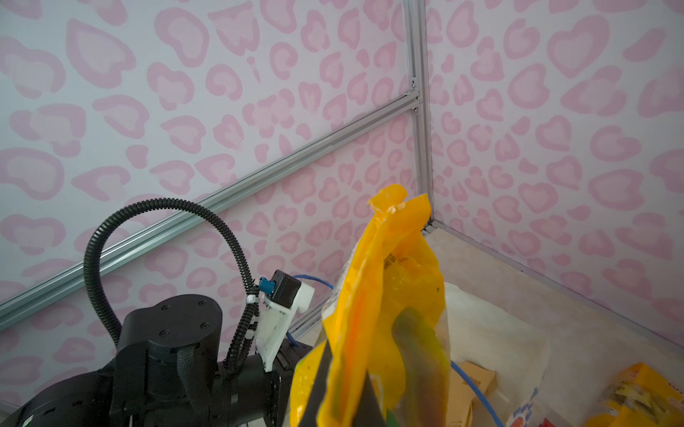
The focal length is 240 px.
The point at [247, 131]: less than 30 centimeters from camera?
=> No.
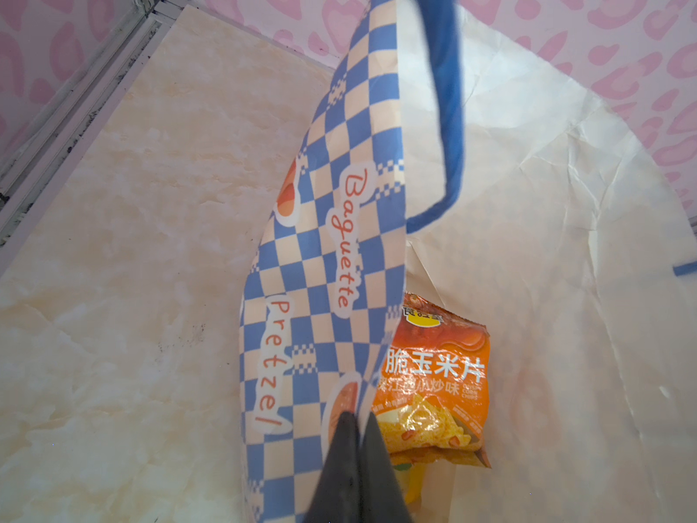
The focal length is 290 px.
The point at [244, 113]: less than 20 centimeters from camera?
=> No.
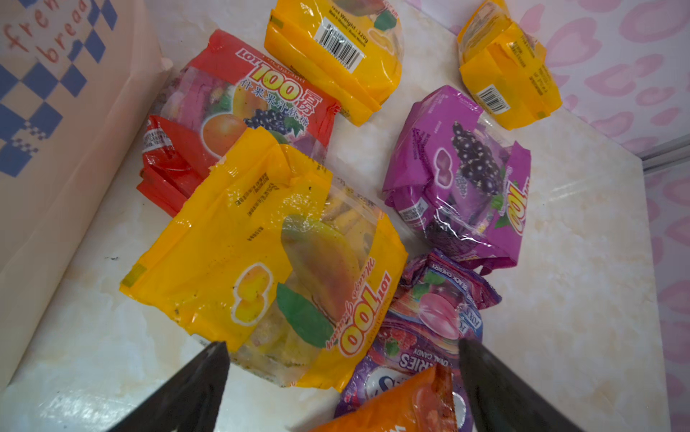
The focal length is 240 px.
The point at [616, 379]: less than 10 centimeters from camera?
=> No.
